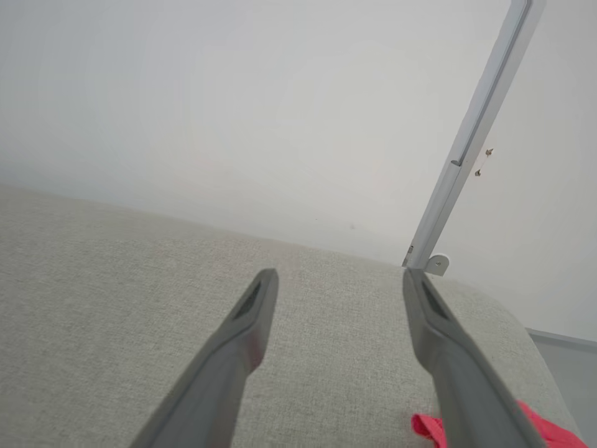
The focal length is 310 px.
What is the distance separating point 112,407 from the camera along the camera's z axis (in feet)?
0.69

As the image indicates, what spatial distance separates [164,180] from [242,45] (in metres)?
0.26

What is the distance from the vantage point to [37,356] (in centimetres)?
22.8

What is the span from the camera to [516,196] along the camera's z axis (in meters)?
0.54

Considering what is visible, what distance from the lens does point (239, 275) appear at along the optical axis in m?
0.33

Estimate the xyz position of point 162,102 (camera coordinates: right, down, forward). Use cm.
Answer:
(-20.1, -18.1, 47.7)

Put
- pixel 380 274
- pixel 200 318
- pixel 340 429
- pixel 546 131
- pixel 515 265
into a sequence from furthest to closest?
pixel 515 265
pixel 546 131
pixel 380 274
pixel 200 318
pixel 340 429

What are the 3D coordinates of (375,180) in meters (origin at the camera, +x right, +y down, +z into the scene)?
(0.128, -0.073, 0.501)

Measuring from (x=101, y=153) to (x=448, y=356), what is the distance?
1.979 feet

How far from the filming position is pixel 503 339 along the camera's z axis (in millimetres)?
321

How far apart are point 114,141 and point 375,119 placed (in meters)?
0.42

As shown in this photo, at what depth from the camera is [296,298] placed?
0.31 m

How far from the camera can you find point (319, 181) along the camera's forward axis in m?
0.51

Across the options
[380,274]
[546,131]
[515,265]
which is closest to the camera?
[380,274]

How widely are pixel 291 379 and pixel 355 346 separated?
0.217 feet

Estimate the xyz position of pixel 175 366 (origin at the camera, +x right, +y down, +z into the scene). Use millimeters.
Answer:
(-90, 105, 236)

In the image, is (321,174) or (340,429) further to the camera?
(321,174)

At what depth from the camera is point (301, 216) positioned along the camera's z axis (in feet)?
1.81

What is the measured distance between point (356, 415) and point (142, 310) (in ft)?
0.63

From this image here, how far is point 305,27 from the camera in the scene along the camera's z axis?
1.292 feet

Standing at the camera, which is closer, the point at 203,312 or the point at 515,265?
the point at 203,312

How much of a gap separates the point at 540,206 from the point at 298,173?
472 mm

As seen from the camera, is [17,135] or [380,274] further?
[17,135]
